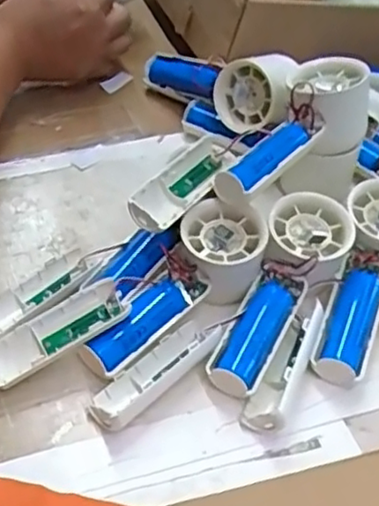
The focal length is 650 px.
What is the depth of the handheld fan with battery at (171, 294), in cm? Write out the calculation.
Endpoints: (245, 205), (109, 380)
Actual size ≈ 14.9 cm
Apparent size = √((245 - 109)² + (380 - 205)²) = 222 px
Depth = focal length · actual size / apparent size = 650 · 14.9 / 222 = 43.6 cm
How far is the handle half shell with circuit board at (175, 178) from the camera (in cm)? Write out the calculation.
Endpoints: (138, 226), (231, 142)
Actual size ≈ 8.8 cm
Apparent size = √((231 - 138)² + (226 - 142)²) = 125 px
Depth = focal length · actual size / apparent size = 650 · 8.8 / 125 = 45.8 cm
